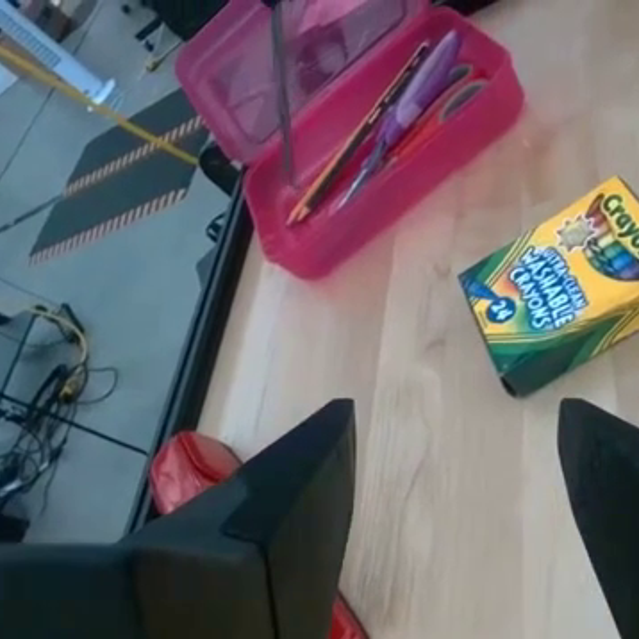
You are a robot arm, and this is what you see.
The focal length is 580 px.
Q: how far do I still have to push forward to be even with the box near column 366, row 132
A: 37.8 centimeters more.
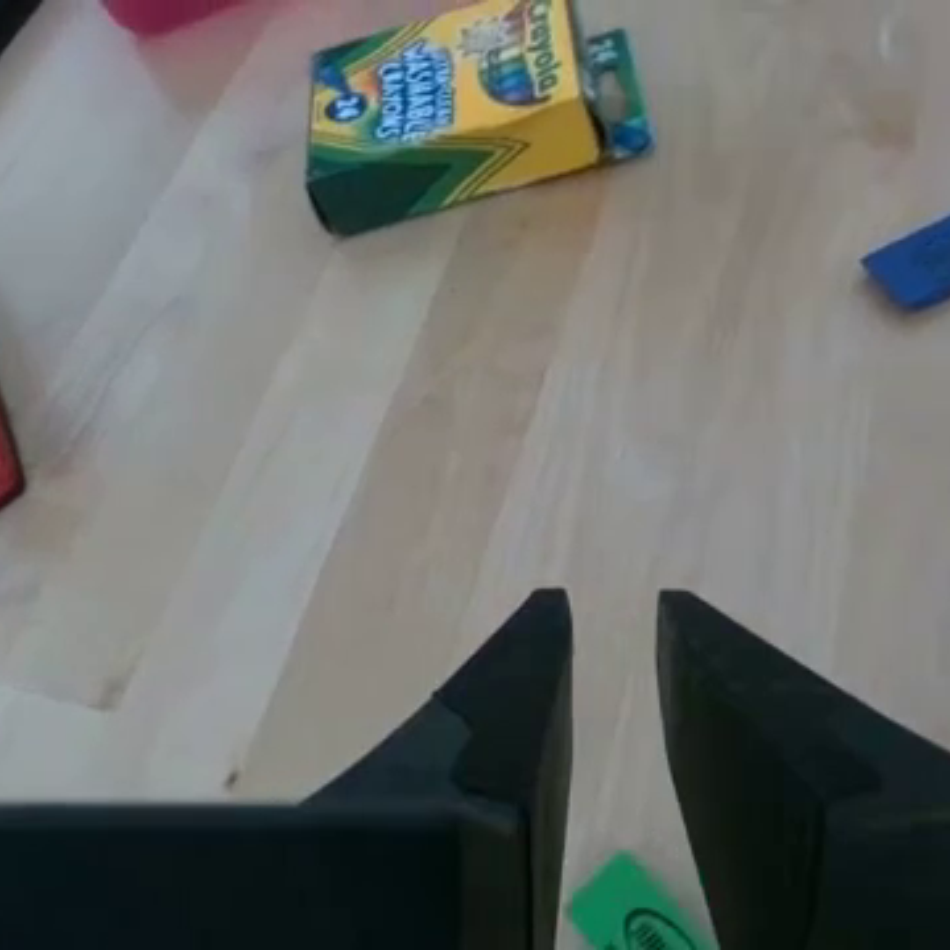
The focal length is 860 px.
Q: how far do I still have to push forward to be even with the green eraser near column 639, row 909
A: 4.3 centimeters more.
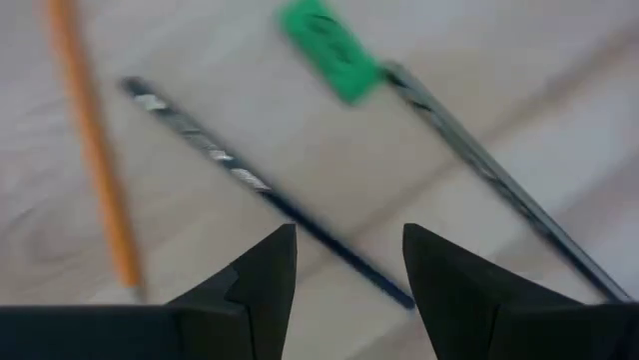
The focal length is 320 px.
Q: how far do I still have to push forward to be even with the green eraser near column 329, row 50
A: 4.4 centimeters more.
